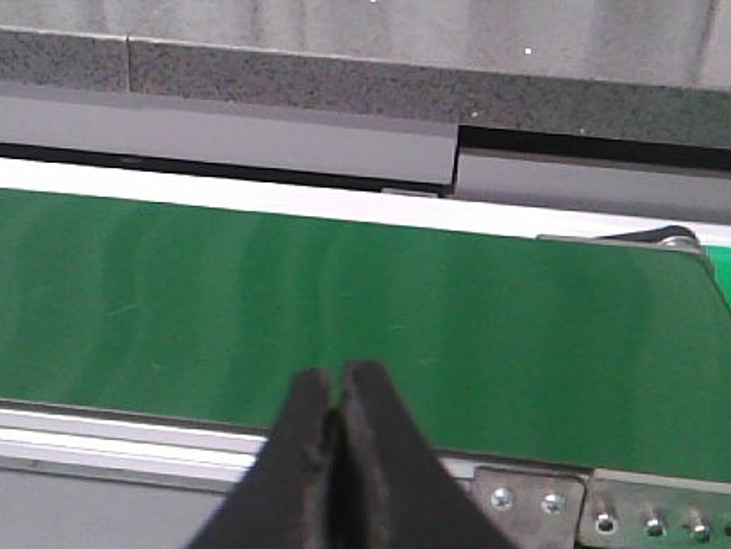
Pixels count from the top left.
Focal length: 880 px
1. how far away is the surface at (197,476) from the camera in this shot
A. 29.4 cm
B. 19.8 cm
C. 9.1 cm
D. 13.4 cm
A
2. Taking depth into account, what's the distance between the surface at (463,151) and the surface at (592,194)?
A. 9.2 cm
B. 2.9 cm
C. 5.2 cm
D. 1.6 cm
A
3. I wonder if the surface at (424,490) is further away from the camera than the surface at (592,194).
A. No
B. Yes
A
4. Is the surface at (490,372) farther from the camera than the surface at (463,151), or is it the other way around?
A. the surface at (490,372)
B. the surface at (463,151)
B
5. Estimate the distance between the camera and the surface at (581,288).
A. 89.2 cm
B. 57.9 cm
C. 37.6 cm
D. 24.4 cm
C
